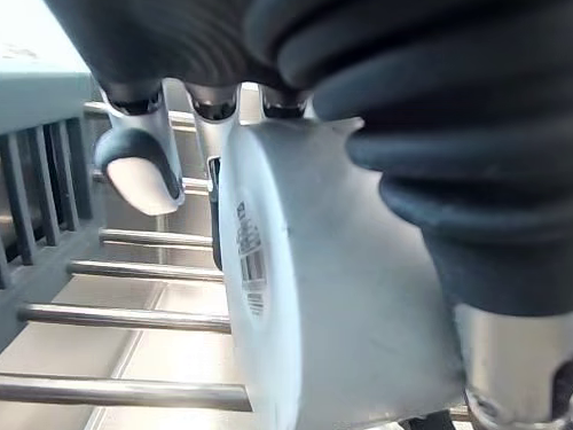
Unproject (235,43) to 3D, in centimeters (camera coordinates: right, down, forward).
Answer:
(-1.0, -3.5, 7.3)

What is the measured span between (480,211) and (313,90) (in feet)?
0.122

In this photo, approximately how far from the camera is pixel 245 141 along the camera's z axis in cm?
9.7

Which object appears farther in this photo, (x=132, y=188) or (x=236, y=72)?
(x=132, y=188)

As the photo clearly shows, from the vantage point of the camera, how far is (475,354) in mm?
71

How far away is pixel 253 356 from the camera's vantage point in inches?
4.08

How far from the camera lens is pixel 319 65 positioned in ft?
0.190

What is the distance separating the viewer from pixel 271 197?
82 millimetres

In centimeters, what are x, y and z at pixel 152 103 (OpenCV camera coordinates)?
(-4.2, -3.5, 11.3)

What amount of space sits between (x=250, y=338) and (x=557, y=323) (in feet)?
0.257

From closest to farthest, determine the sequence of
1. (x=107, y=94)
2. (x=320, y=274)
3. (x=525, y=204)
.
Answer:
(x=525, y=204) < (x=320, y=274) < (x=107, y=94)

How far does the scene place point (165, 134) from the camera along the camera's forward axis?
5.00 inches

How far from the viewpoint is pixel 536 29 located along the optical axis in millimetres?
40

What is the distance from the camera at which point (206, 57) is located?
7.8 centimetres

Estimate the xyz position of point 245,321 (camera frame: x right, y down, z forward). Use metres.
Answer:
(-0.013, 0.034, 0.109)

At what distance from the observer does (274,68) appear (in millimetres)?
81

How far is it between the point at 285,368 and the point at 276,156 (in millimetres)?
51

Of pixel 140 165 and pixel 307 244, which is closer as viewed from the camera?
pixel 307 244

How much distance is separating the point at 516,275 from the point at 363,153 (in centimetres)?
3.3

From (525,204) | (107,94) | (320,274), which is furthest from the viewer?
(107,94)

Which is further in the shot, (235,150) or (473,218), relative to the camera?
(235,150)

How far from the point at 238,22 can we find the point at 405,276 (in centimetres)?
6.1
